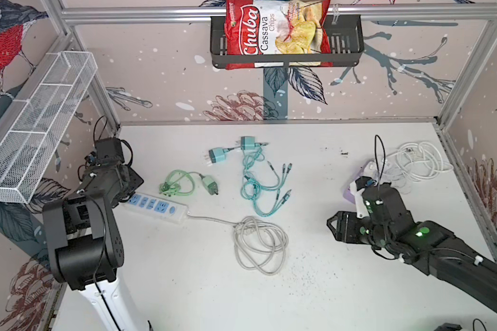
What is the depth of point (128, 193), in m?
0.92
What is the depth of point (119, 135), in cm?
123.3
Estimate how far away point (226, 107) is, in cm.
125.4
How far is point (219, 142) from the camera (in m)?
1.20
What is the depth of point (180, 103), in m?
1.23
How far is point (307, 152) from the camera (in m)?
1.15
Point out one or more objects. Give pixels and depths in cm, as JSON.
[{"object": "teal charger adapter", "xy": [216, 155], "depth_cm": 111.8}, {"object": "green charger adapter", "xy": [211, 186], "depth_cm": 102.5}]
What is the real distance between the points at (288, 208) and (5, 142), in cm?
71.2
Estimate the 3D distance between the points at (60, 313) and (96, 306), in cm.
36.4
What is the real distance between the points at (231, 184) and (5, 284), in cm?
59.2
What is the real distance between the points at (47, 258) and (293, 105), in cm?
88.0
